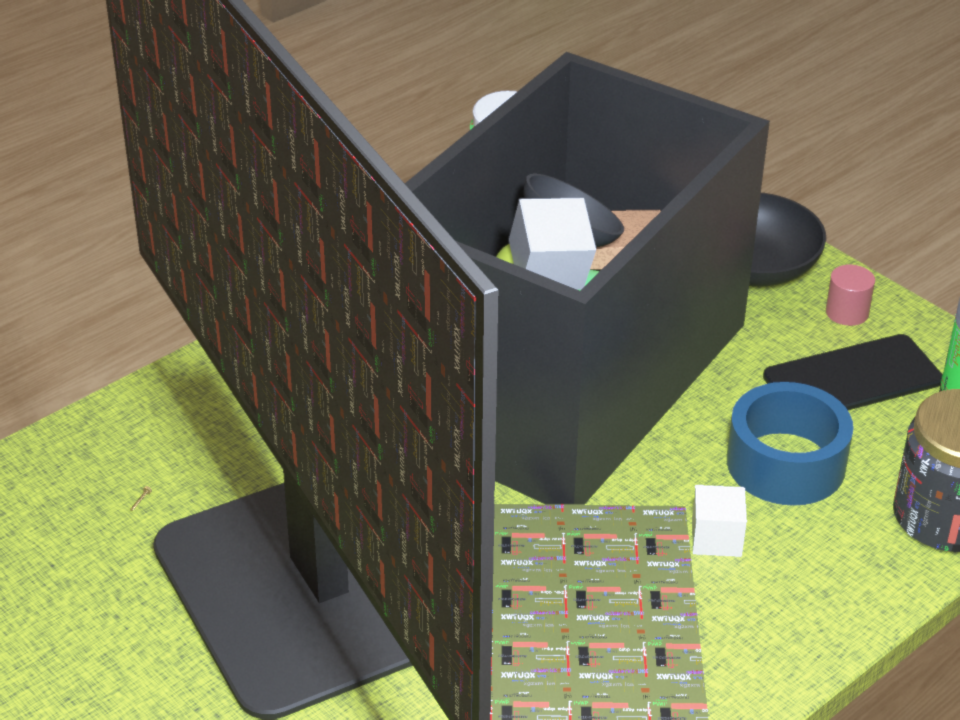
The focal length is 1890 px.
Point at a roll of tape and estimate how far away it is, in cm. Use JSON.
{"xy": [784, 467], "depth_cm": 151.5}
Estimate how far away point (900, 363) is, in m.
1.668
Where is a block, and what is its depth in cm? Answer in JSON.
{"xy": [553, 239], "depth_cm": 147.3}
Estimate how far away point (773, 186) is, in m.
3.146
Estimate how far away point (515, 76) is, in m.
3.408
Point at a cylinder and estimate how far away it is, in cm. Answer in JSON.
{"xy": [850, 295], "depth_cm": 169.9}
